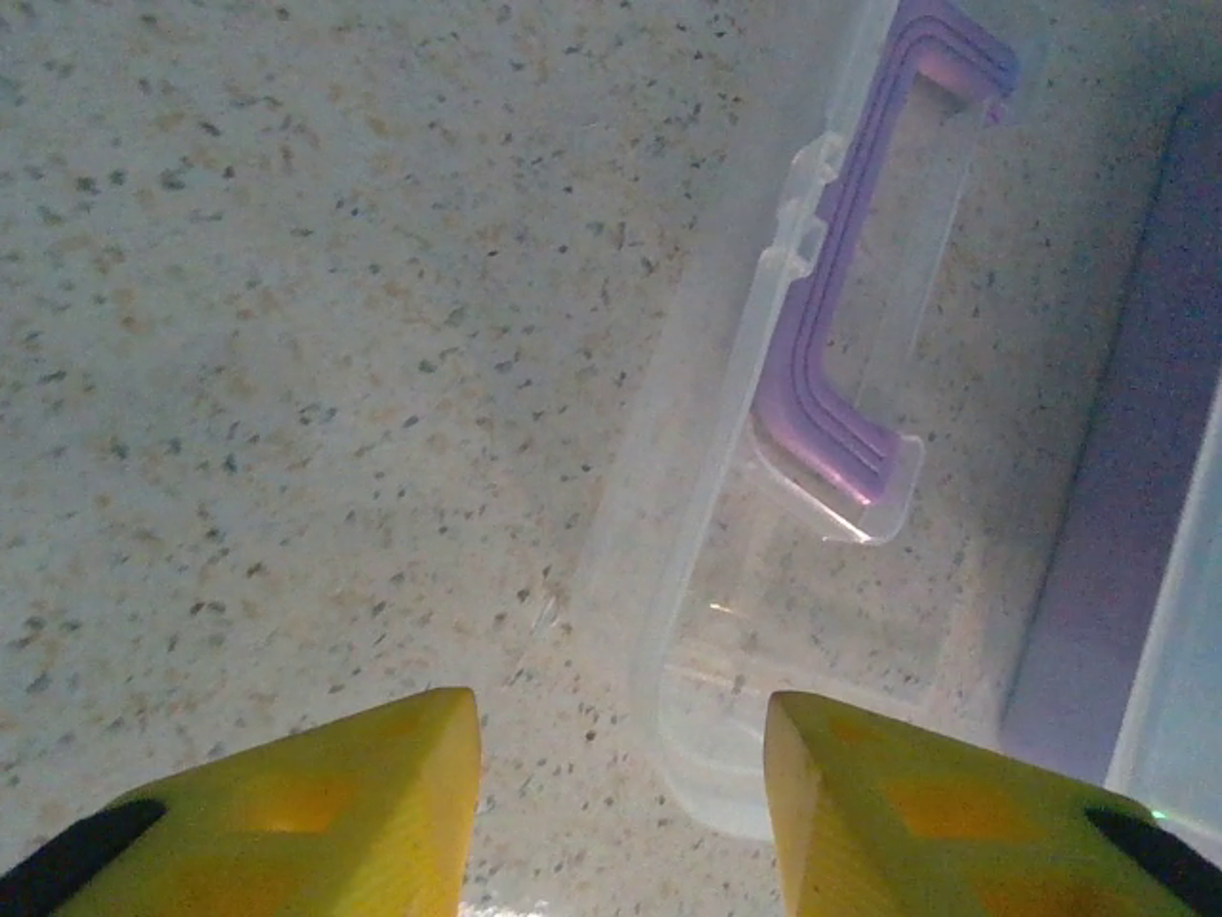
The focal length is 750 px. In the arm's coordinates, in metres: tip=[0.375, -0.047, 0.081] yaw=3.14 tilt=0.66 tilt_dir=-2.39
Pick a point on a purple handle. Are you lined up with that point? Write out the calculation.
Purple handle: at (936, 42)
Going straight down, the gripper lands at: (460, 612)
Error right in the picture ≈ 0.128 m
Error up in the picture ≈ 0.141 m
Picture right, in the arm's axes = (cos(yaw), sin(yaw)) = (cos(3.14), sin(3.14)) = (-1.000, 0.002)
Picture up, in the arm's axes = (-sin(yaw), cos(yaw)) = (-0.002, -1.000)
Move = error right * picture right + error up * picture up = 0.128 * (-1.000, 0.002) + 0.141 * (-0.002, -1.000) = (-0.128, -0.141) m
Target = tip + move = (0.375, -0.047) + (-0.128, -0.141) = (0.247, -0.188) m
Length of the move = sqrt((-0.128)^2 + (-0.141)^2) = 0.190 m
Lined up (within 0.02 m)? 0.190 >= 0.02, so no
